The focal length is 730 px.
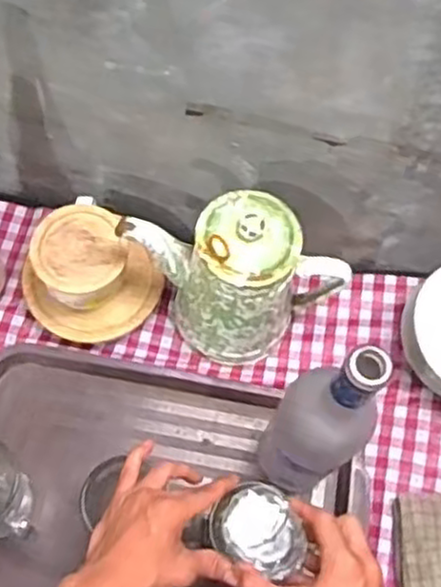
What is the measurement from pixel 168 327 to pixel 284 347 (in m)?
0.13

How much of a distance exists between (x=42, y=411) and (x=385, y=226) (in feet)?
1.36

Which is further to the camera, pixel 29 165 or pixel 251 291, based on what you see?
pixel 29 165

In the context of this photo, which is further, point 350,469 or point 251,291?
point 350,469

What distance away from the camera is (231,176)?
0.77 m

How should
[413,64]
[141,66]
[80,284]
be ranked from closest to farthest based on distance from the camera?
[413,64]
[141,66]
[80,284]

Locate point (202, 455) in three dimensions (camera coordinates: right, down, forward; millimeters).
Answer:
(-20, 173, 797)

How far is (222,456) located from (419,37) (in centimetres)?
46.5

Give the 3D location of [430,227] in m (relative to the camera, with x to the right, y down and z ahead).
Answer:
(0.216, -0.069, 0.777)

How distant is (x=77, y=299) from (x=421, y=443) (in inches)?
15.09

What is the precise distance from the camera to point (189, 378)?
807mm

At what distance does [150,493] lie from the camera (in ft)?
1.92

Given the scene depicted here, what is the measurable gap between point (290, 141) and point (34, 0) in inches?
10.33

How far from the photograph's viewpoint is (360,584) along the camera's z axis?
54.1cm

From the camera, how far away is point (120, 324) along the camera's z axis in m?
0.81

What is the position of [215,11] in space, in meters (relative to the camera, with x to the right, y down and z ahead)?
(-0.004, -0.217, 0.557)

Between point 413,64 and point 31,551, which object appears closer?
point 413,64

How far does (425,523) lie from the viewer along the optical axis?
0.73 m

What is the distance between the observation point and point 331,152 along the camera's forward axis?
0.69 m

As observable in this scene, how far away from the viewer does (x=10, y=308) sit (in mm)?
823

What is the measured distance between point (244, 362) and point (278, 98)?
306mm

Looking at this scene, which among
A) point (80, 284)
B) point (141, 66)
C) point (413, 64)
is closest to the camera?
point (413, 64)

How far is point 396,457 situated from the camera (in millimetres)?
778
